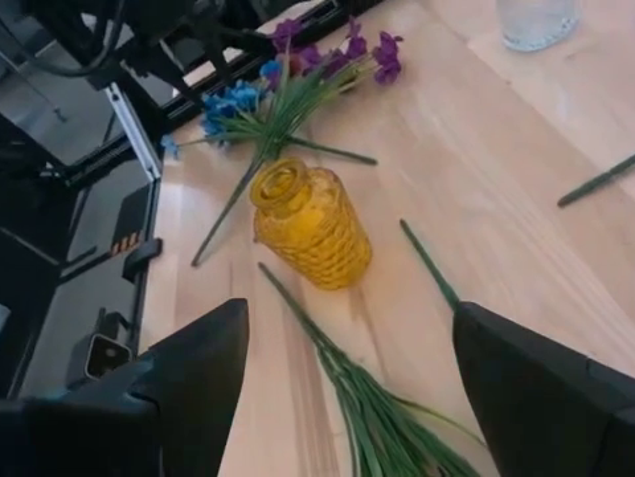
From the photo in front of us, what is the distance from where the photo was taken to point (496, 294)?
278mm

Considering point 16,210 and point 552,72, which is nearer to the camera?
point 552,72

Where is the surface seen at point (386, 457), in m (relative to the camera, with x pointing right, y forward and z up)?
(0.038, 0.234, -0.121)

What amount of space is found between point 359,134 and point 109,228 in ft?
7.706

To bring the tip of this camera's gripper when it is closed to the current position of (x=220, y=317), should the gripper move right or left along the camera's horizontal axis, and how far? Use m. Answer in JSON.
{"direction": "left", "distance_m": 0.030}

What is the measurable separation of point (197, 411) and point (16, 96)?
519.9 centimetres

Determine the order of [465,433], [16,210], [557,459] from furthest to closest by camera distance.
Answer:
[16,210] > [465,433] > [557,459]

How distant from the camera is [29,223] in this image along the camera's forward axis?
94.45 inches

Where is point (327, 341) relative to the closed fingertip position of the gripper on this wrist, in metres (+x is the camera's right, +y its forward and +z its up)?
(-0.002, 0.206, -0.056)

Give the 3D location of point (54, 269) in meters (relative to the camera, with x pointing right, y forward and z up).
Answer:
(-1.500, 2.404, -0.177)

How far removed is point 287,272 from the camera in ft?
1.248

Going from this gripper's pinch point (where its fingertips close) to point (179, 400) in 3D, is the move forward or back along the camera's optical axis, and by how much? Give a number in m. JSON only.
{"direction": "back", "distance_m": 0.046}

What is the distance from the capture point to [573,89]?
34.8 cm

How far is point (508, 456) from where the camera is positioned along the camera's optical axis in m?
0.081

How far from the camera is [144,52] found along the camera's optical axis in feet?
1.319

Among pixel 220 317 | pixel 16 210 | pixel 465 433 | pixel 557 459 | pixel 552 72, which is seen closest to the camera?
pixel 557 459

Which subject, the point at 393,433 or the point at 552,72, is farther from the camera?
the point at 552,72

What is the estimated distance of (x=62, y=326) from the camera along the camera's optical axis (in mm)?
2064

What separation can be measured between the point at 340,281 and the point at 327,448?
0.118 m

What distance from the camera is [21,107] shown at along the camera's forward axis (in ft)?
12.673

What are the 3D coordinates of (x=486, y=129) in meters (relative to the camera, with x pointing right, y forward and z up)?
(0.145, 0.368, 0.094)

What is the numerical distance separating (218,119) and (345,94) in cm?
16.7

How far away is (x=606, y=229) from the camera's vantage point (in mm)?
270

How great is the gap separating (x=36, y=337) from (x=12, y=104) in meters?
3.029

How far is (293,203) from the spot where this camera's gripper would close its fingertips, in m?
0.183

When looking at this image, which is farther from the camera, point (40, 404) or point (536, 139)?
point (536, 139)

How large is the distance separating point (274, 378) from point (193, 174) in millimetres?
340
